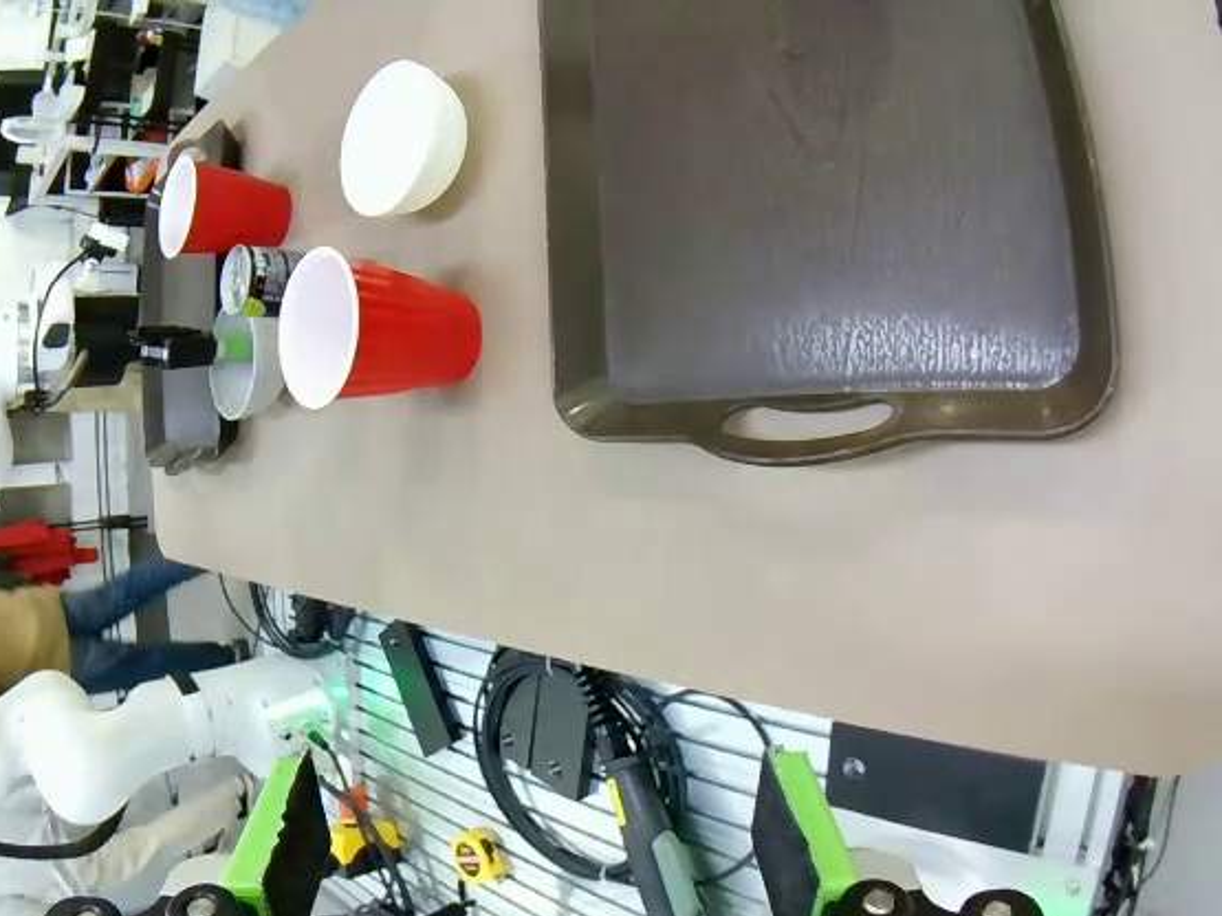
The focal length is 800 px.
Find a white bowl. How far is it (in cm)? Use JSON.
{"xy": [408, 126], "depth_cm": 48.4}
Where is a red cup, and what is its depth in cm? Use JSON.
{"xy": [368, 329], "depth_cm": 43.8}
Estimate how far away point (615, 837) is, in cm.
67.4
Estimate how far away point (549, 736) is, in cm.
70.0
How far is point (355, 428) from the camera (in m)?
0.64
